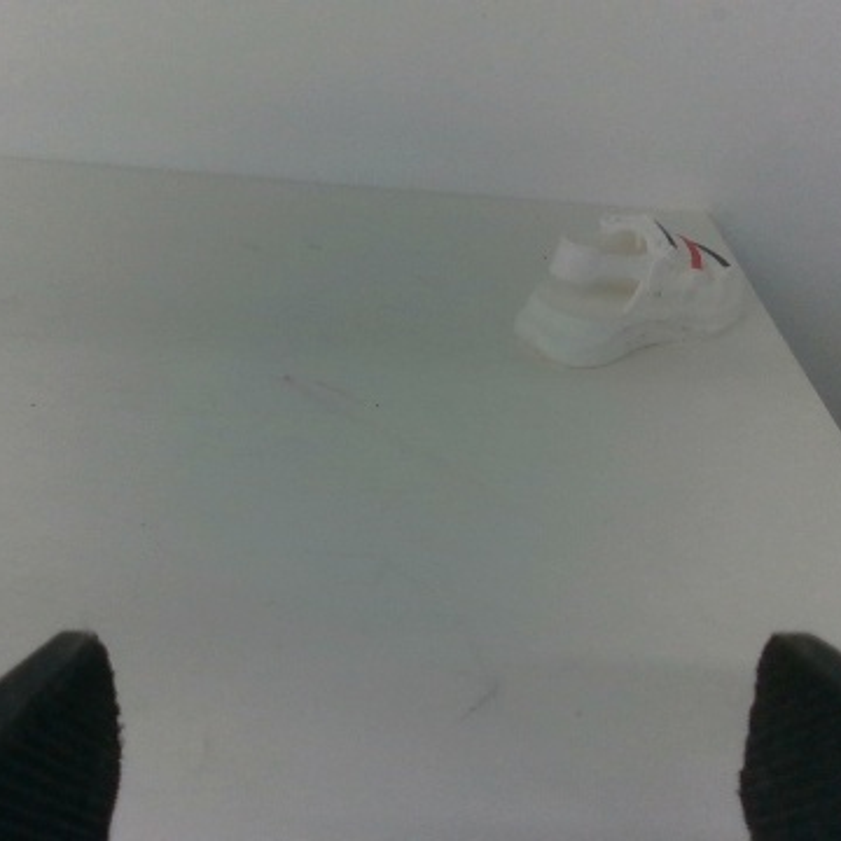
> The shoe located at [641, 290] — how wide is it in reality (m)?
Best guess: 0.064 metres.
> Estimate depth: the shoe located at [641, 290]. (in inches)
Estimated at 18.4 inches.
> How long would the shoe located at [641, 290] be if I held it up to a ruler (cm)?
Roughly 10.2 centimetres.
